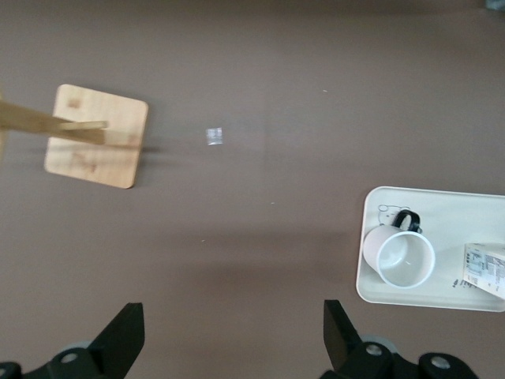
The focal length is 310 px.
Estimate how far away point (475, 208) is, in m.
0.56
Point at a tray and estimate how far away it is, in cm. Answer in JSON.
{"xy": [456, 219], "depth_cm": 56.7}
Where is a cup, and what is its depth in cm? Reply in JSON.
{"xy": [400, 254], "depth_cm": 57.3}
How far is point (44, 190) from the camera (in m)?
0.56
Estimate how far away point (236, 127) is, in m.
0.56
